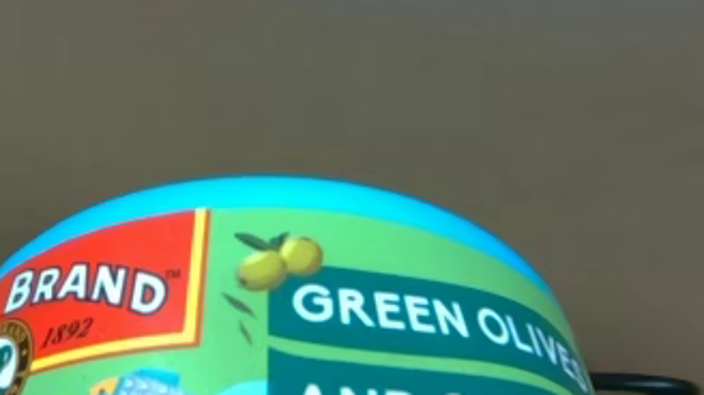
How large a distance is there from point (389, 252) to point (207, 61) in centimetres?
14.9

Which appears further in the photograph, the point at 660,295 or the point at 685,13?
the point at 660,295

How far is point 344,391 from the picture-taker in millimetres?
58

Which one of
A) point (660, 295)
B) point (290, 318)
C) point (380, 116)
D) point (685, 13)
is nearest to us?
point (290, 318)

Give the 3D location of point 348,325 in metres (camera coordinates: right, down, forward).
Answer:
(0.000, 0.011, 0.062)

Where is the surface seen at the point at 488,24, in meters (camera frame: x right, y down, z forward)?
(0.035, -0.046, 0.188)

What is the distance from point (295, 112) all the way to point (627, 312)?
4.98 inches

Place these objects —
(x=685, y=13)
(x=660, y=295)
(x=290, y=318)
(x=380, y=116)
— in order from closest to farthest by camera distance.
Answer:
(x=290, y=318) → (x=685, y=13) → (x=380, y=116) → (x=660, y=295)

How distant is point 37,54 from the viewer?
0.680 feet

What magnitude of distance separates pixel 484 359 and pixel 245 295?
23mm

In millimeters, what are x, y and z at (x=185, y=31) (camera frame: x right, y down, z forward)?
(-49, -49, 198)

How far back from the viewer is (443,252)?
0.240 ft

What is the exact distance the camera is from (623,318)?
9.45 inches

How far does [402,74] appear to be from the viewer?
0.20 m

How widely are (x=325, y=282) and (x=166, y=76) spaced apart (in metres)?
0.16

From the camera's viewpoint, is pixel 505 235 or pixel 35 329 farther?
pixel 505 235

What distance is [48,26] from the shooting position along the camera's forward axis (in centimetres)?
20.2

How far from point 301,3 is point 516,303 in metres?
0.14

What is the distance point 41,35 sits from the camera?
0.667 ft

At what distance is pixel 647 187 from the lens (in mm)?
211

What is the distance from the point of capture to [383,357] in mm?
61

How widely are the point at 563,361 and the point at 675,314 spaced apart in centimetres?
18.1

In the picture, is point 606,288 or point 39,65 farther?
point 606,288
